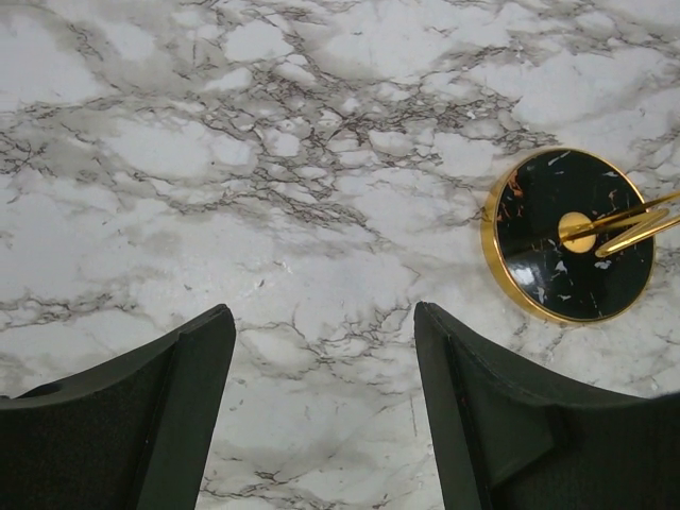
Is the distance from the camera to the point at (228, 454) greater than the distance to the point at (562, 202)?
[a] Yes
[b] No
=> b
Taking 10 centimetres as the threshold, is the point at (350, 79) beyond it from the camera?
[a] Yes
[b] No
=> a
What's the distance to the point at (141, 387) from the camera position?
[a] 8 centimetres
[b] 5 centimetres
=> a
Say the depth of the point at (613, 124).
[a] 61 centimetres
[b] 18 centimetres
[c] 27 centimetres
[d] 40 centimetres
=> d
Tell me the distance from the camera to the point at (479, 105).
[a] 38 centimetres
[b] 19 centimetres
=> a
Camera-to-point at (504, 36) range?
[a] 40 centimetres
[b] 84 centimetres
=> a
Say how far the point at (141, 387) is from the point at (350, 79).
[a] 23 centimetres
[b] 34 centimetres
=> b
